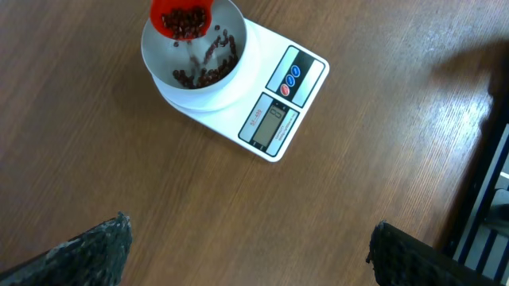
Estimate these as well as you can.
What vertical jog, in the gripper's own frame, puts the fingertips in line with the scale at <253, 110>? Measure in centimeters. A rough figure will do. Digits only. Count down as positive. 4
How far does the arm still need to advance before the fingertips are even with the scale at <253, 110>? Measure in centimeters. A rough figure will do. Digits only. 25
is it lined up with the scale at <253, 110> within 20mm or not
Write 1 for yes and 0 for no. 0
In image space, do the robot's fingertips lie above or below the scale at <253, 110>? below
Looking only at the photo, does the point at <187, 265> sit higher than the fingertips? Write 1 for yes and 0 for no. 0
